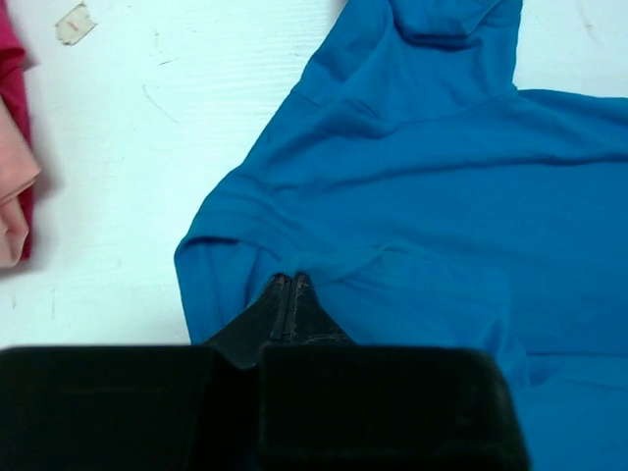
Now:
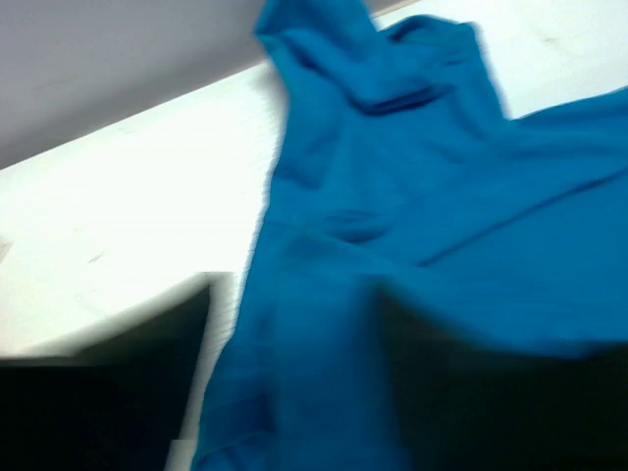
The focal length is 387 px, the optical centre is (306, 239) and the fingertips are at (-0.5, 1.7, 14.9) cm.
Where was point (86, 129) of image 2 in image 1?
out of view
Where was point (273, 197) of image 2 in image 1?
[305, 75]
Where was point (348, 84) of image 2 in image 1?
[400, 6]
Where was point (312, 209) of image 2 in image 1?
[335, 91]
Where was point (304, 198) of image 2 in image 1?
[331, 86]
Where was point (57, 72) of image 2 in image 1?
out of view
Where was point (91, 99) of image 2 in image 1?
out of view
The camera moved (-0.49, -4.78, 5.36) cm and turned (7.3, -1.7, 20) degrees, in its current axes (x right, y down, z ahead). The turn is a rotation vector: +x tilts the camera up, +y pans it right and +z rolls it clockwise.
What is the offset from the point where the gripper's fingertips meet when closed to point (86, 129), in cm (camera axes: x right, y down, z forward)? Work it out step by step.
In image 1: out of view, so can't triangulate
Estimated depth: about 25.2 cm
Right of the camera: about -14.5 cm
Down from the camera: about -7.3 cm
From the fingertips = (right, down, depth) - fingertips = (-14.5, -7.3, 25.2) - (-0.5, 1.7, 14.9) = (-14.0, -9.0, 10.3) cm
Between the fingers? no
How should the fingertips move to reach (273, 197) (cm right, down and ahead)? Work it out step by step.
In image 1: (305, 75)
Lens distortion: small
Corrected for the turn = (305, 75) rotated by (-7.3, 1.7, -20) degrees = (271, 137)
Parallax in y = 137 - 197 = -60 px
Pixels from centre = 137 - 239 = -102 px
Depth = (focal length * move down - pixels from centre * move ahead) / parallax = (387 * (-4.78) - (-102) * 5.36) / (-60) = (-1849.86 - (-546.72)) / (-60) = -1303.14 / (-60) = 21.7 cm
Right of the camera = (x - centre x) * depth / focal length = (273 - 306) * 21.7 / 387 = -1.9 cm
Down from the camera = (y - centre y) * depth / focal length = (197 - 239) * 21.7 / 387 = -2.4 cm
From the fingertips = (right, down, depth) - fingertips = (-1.9, -2.4, 21.7) - (-0.5, 1.7, 14.9) = (-1.4, -4.1, 6.8) cm
Between the fingers? no
